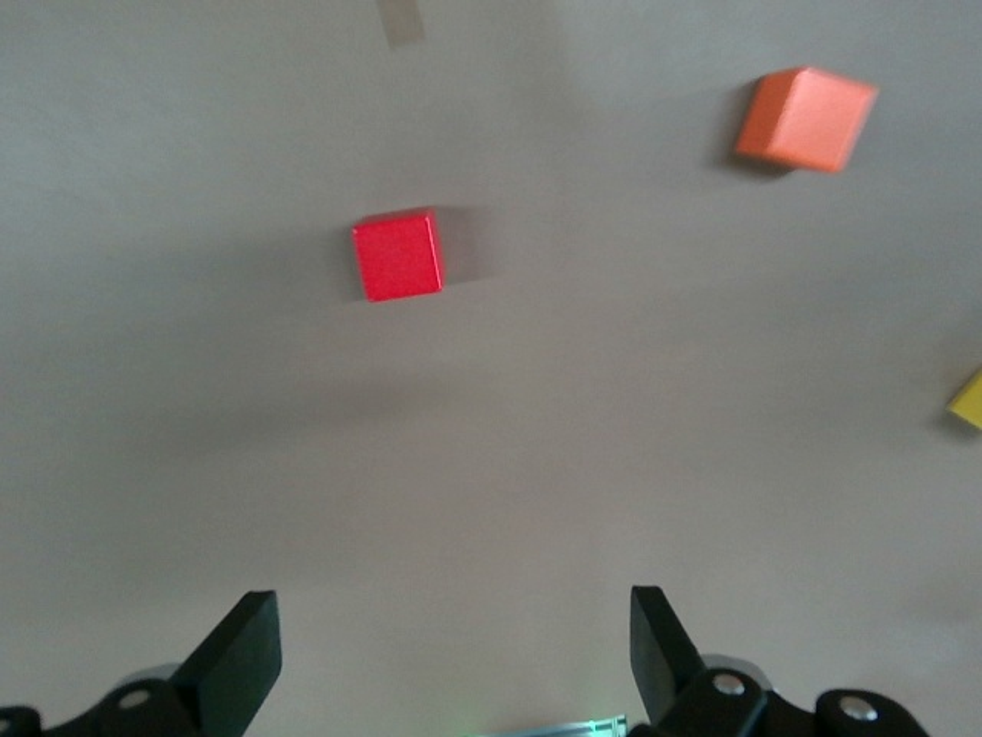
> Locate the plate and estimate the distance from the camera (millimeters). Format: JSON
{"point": null, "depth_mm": null}
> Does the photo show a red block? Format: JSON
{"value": true}
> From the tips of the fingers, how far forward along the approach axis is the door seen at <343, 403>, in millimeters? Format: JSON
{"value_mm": null}
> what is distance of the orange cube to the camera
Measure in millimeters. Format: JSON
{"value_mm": 350}
